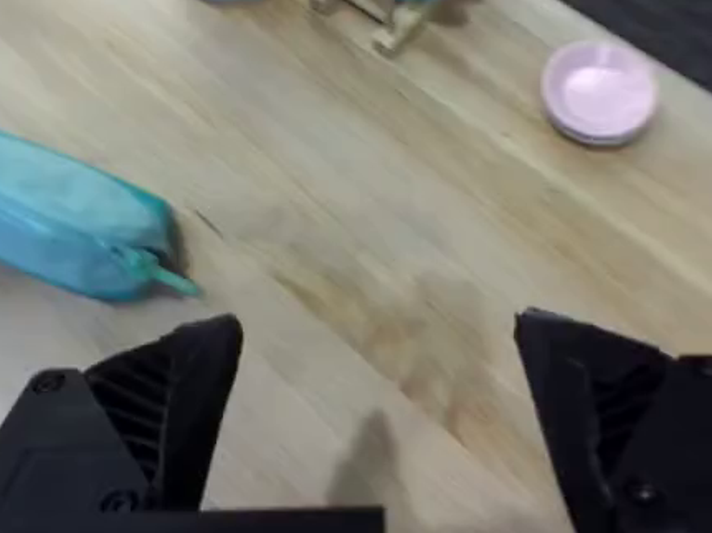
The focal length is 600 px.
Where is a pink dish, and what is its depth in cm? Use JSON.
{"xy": [597, 80], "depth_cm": 43.3}
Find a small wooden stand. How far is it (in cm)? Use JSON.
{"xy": [398, 30], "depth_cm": 45.6}
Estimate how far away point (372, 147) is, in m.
0.447
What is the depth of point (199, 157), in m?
0.454
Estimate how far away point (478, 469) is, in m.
0.371
